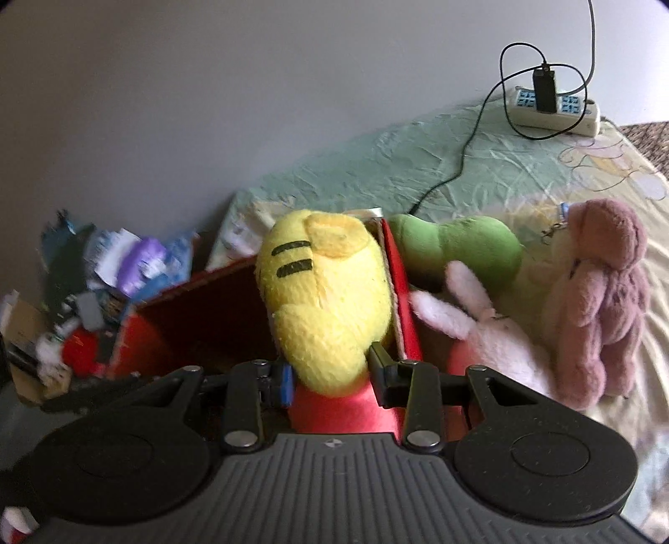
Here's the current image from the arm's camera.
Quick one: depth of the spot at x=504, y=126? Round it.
It's 43 centimeters away.

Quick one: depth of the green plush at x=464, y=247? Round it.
It's 24 centimeters away.

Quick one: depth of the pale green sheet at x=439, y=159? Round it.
It's 45 centimeters away.

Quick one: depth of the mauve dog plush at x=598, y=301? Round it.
It's 15 centimeters away.

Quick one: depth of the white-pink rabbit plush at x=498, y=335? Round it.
It's 19 centimeters away.

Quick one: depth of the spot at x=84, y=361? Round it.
It's 50 centimeters away.

